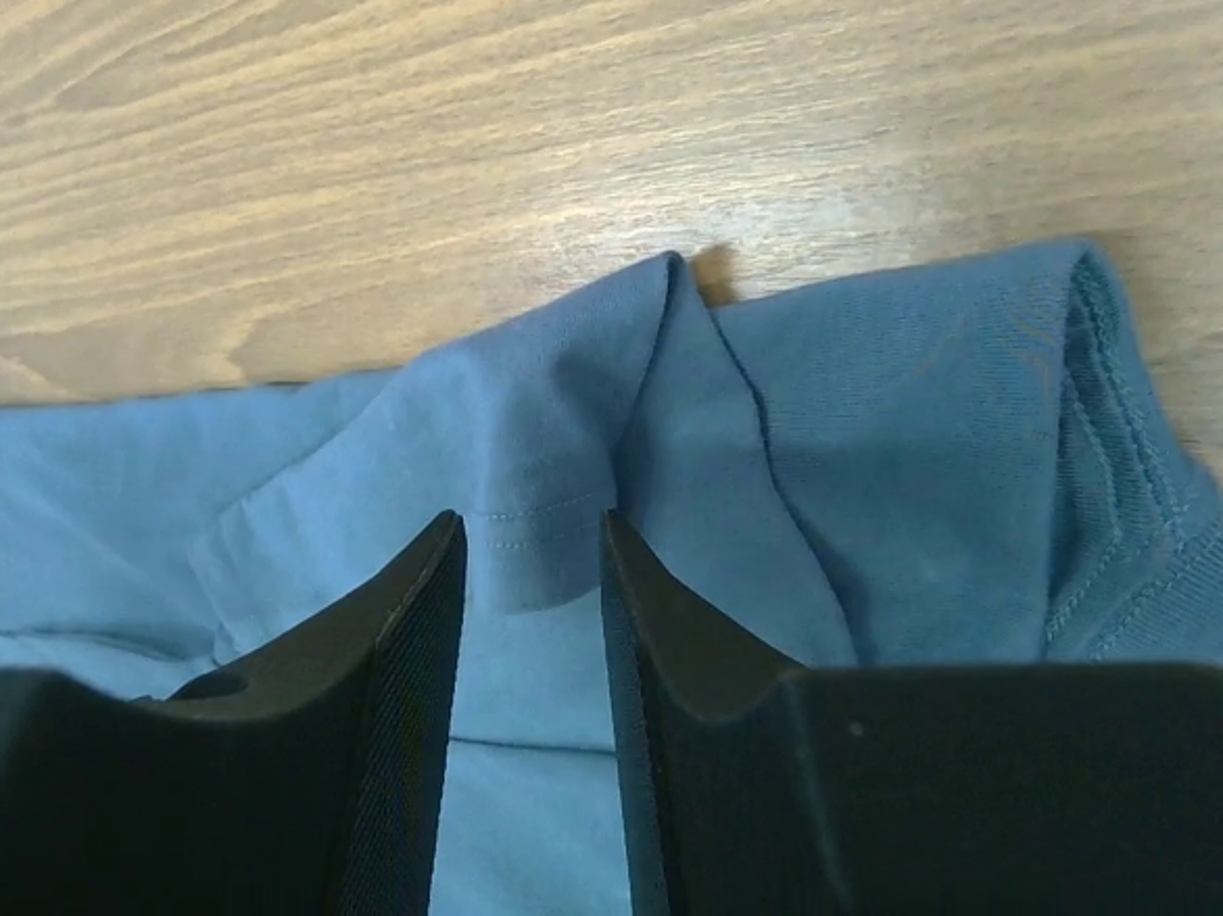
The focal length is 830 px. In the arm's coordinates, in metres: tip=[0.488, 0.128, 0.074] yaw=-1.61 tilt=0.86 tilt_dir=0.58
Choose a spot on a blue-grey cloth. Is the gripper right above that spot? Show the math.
Blue-grey cloth: at (556, 416)
Going straight down, the gripper lands at: (599, 494)
Error right in the picture ≈ -0.007 m
Error up in the picture ≈ 0.017 m
Picture right, in the arm's axes = (cos(yaw), sin(yaw)) = (cos(-1.61), sin(-1.61)) = (-0.039, -0.999)
Picture up, in the arm's axes = (-sin(yaw), cos(yaw)) = (0.999, -0.039)
Move = error right × picture right + error up × picture up = -0.007 × (-0.039, -0.999) + 0.017 × (0.999, -0.039) = (0.017, 0.006) m
Goal = tip + move = (0.488, 0.128) + (0.017, 0.006) = (0.505, 0.134) m
Length of the move = √(0.017² + 0.006²) = 0.018 m
Lined up (within 0.02 m)? 0.018 < 0.02, so yes
